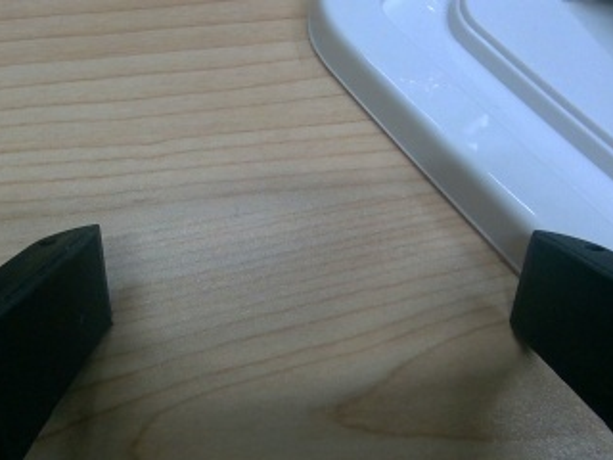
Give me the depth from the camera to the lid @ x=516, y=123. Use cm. About 12.6 cm
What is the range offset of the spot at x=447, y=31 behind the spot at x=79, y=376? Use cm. About 5.0 cm
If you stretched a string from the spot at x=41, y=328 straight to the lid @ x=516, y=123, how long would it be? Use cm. About 13.0 cm
